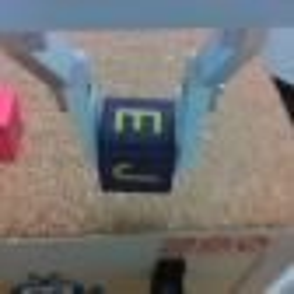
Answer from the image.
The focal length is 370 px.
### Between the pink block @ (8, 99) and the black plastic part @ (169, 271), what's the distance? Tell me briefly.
Looks like 16.6cm.

